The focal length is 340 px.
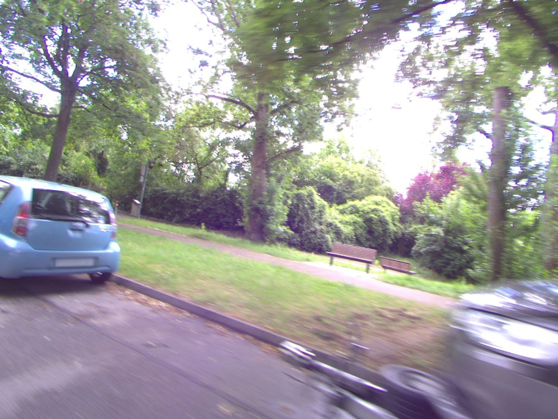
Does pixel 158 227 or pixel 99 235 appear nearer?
pixel 99 235

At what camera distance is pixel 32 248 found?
4.76 meters

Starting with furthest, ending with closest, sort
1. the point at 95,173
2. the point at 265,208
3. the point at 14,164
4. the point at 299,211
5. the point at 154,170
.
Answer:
the point at 95,173
the point at 14,164
the point at 154,170
the point at 299,211
the point at 265,208

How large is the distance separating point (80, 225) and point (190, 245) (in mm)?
6107

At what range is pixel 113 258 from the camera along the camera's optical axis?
563cm

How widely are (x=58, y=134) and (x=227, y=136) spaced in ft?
43.6

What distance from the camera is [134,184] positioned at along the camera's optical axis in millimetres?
25316

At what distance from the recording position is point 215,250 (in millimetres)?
10470

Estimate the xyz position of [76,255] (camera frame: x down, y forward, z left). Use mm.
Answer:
(643, 5104, 2927)

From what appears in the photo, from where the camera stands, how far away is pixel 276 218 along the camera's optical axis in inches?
625

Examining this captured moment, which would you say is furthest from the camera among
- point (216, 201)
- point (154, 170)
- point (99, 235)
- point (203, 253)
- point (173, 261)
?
point (154, 170)

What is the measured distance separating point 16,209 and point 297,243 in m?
17.5

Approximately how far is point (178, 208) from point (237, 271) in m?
17.7

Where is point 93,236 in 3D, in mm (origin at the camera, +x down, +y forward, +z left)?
(398, 5350, 2814)

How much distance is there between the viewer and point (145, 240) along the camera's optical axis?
36.7 ft

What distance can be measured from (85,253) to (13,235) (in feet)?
2.88

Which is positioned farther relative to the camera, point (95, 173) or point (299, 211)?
point (95, 173)

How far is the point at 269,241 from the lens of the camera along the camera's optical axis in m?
15.9

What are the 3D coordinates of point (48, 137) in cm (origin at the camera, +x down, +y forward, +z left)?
(-332, 1718, 1107)

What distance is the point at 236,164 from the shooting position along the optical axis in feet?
68.0

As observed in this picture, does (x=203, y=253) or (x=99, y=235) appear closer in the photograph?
(x=99, y=235)

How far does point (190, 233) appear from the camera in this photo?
1545 cm

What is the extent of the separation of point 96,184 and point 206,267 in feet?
86.0
